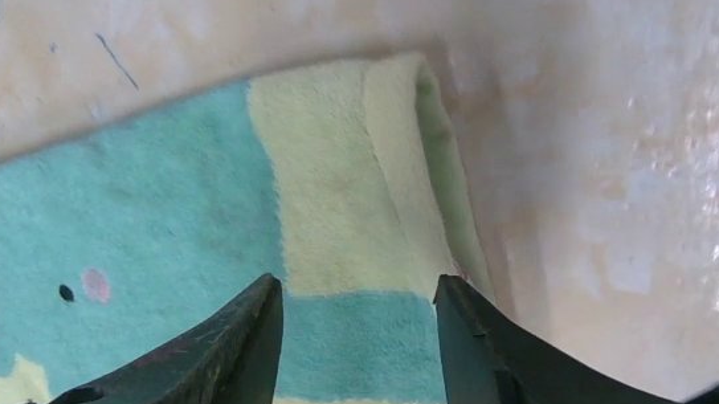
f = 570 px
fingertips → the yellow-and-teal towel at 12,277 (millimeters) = 188
